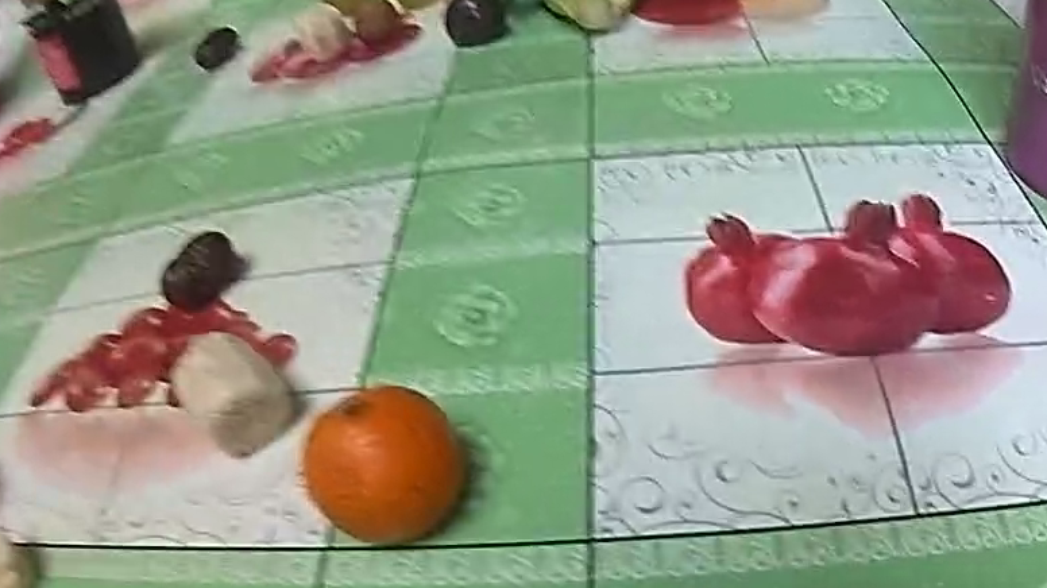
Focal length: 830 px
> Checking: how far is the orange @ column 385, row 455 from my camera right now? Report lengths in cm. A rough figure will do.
It's about 16 cm away.
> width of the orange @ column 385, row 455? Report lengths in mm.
31 mm, roughly.
